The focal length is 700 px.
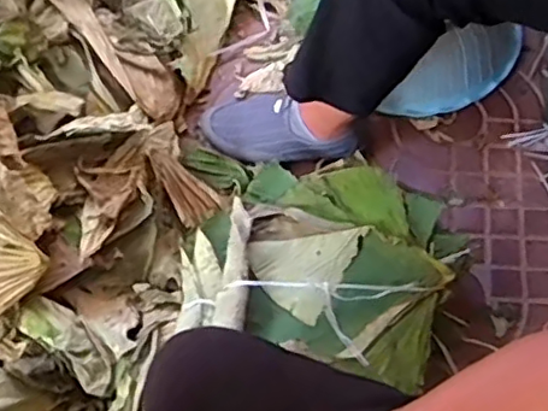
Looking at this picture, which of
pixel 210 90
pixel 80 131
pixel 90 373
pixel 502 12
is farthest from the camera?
pixel 210 90

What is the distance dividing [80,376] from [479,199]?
0.596 meters

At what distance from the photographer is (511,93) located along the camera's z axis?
1.138 m

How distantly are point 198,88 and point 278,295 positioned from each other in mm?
426

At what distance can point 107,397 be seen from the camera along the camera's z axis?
88.1 cm

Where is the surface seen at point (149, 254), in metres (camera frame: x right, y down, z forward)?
(-0.174, 0.070, 1.010)

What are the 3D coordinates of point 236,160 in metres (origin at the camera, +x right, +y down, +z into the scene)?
(-0.058, -0.070, 1.106)

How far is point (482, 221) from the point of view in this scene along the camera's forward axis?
1.002m

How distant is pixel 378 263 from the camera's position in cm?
90.3

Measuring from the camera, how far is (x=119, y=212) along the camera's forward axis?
1.009 metres

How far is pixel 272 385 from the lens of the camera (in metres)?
0.483

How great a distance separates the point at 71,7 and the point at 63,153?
0.247 m

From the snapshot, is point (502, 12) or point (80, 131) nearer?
point (502, 12)

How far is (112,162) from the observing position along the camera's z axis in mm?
1069

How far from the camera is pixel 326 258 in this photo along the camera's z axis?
3.028 ft

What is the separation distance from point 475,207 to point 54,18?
0.708 meters

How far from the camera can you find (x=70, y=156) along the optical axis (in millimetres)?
1057

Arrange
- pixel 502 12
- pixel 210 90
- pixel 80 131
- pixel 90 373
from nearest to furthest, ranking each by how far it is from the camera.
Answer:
pixel 502 12
pixel 90 373
pixel 80 131
pixel 210 90

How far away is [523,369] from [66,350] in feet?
2.051

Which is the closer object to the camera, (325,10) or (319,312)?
(325,10)

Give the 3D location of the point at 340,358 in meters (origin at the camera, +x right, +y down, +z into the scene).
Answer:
(0.080, 0.184, 0.846)

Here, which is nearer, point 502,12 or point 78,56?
point 502,12

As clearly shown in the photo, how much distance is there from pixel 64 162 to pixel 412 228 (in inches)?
20.17
